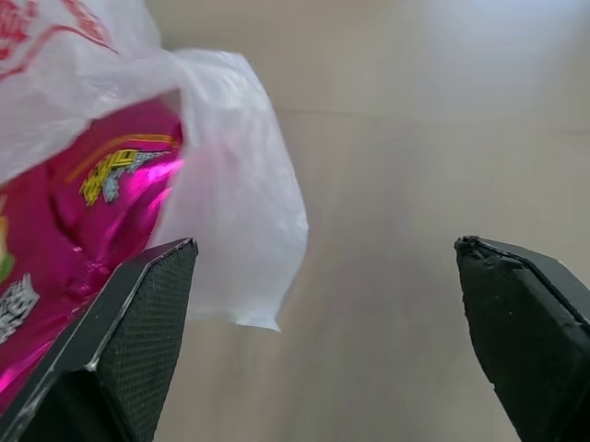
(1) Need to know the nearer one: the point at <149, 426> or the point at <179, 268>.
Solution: The point at <149, 426> is in front.
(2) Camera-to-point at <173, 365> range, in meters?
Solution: About 0.083 metres from the camera.
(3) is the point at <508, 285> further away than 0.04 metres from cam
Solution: Yes.
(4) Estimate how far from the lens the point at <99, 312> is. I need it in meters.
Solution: Around 0.063 metres.
